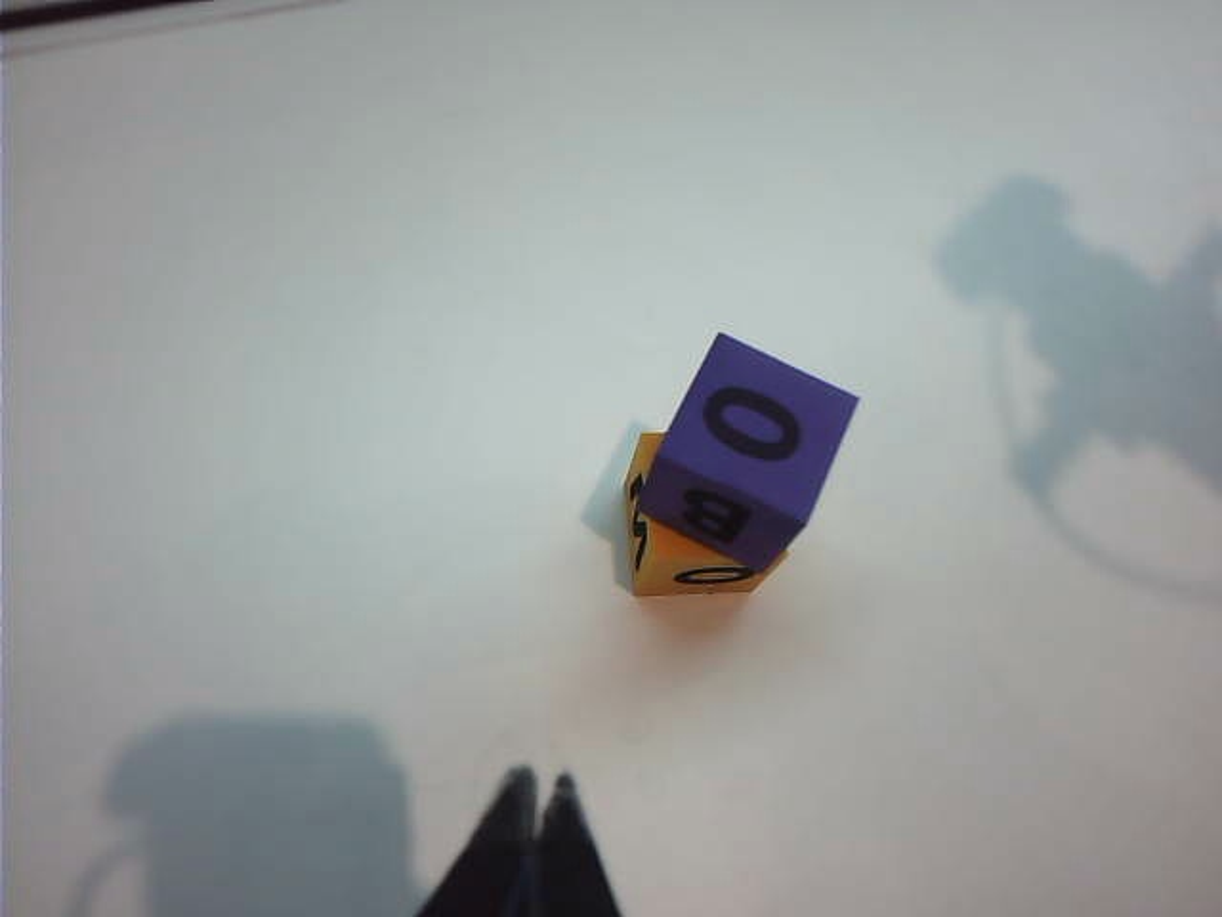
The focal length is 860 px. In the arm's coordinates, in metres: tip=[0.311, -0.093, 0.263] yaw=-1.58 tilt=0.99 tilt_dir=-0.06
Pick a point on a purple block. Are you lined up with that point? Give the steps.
Purple block: pixel (757, 430)
Going straight down, the gripper lands at: (533, 883)
Gap right in the picture ~ 0.061 m
Gap up in the picture ~ 0.128 m
Picture right, in the arm's axes = (cos(yaw), sin(yaw)) = (cos(-1.58), sin(-1.58)) = (-0.009, -1.000)
Picture up, in the arm's axes = (-sin(yaw), cos(yaw)) = (1.000, -0.009)
Move = gap right * picture right + gap up * picture up = 0.061 * (-0.009, -1.000) + 0.128 * (1.000, -0.009) = (0.127, -0.062) m
Goal = tip + move = (0.311, -0.093) + (0.127, -0.062) = (0.438, -0.155) m
Distance to move = sqrt(0.127**2 + (-0.062)**2) = 0.141 m
Lined up (within 0.02 m)? 0.141 >= 0.02, so no
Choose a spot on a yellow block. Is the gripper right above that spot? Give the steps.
Yellow block: pixel (673, 564)
Going straight down, the gripper lands at: (533, 883)
Gap right in the picture ~ 0.042 m
Gap up in the picture ~ 0.103 m
Picture right, in the arm's axes = (cos(yaw), sin(yaw)) = (cos(-1.58), sin(-1.58)) = (-0.009, -1.000)
Picture up, in the arm's axes = (-sin(yaw), cos(yaw)) = (1.000, -0.009)
Move = gap right * picture right + gap up * picture up = 0.042 * (-0.009, -1.000) + 0.103 * (1.000, -0.009) = (0.103, -0.043) m
Goal = tip + move = (0.311, -0.093) + (0.103, -0.043) = (0.414, -0.136) m
Distance to move = sqrt(0.103**2 + (-0.043)**2) = 0.112 m
Lined up (within 0.02 m)? 0.112 >= 0.02, so no
